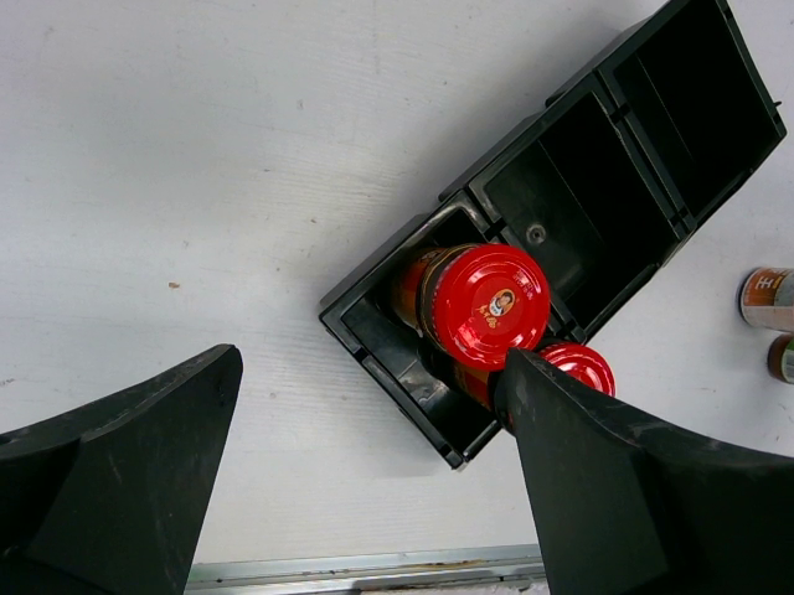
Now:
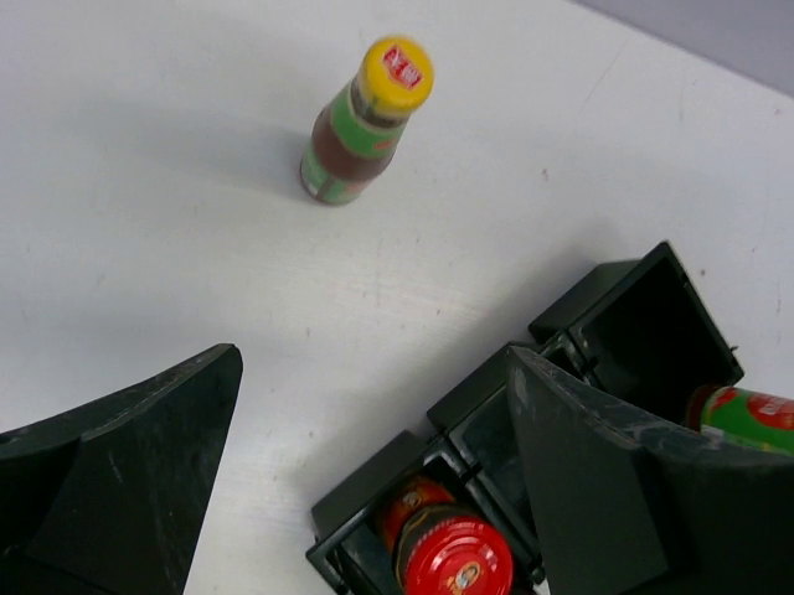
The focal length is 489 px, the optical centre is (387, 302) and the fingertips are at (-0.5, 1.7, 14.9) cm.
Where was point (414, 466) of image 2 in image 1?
[432, 219]
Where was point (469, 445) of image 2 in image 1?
[491, 199]
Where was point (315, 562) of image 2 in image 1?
[330, 324]
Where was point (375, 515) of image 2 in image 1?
[391, 282]
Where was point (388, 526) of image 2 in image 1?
[407, 285]
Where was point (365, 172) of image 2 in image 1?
out of view
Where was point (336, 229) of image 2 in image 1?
out of view
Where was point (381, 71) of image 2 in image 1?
out of view
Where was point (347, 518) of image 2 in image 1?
[361, 278]
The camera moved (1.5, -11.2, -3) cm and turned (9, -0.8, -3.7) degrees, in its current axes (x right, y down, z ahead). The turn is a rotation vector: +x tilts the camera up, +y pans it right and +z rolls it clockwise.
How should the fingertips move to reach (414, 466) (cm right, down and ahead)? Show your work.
Same point in image 1: (432, 219)
Lens distortion: small
Without the rotation = (432, 219) rotated by (-9, 0.8, 3.7) degrees = (441, 300)
Shift in y = 300 - 466 = -166 px
Pixels from centre = 300 - 302 = -2 px
Depth = (focal length * move down - pixels from centre * move ahead) / shift = (489 * (-11.2) - (-2) * (-3)) / (-166) = (-5476.8 - 6) / (-166) = -5482.8 / (-166) = 33.0 cm
Right of the camera = (x - centre x) * depth / focal length = (414 - 387) * 33.0 / 489 = 1.8 cm
Down from the camera = (y - centre y) * depth / focal length = (466 - 302) * 33.0 / 489 = 11.1 cm
Offset = (right, down, depth) - fingertips = (1.8, 11.1, 33.0) - (-0.5, 1.7, 14.9) = (2.3, 9.4, 18.1) cm
Would closing now pinch that exact spot? no
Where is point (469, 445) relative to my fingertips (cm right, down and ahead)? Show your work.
Same point in image 1: (491, 199)
Lens distortion: small
Without the rotation = (491, 199) rotated by (-9, 0.8, 3.7) degrees = (500, 284)
Shift in y = 284 - 445 = -161 px
Pixels from centre = 284 - 302 = -18 px
Depth = (focal length * move down - pixels from centre * move ahead) / shift = (489 * (-11.2) - (-18) * (-3)) / (-161) = (-5476.8 - 54) / (-161) = -5530.8 / (-161) = 34.4 cm
Right of the camera = (x - centre x) * depth / focal length = (469 - 387) * 34.4 / 489 = 5.8 cm
Down from the camera = (y - centre y) * depth / focal length = (445 - 302) * 34.4 / 489 = 10.1 cm
Offset = (right, down, depth) - fingertips = (5.8, 10.1, 34.4) - (-0.5, 1.7, 14.9) = (6.3, 8.4, 19.5) cm
Would closing now pinch that exact spot? no
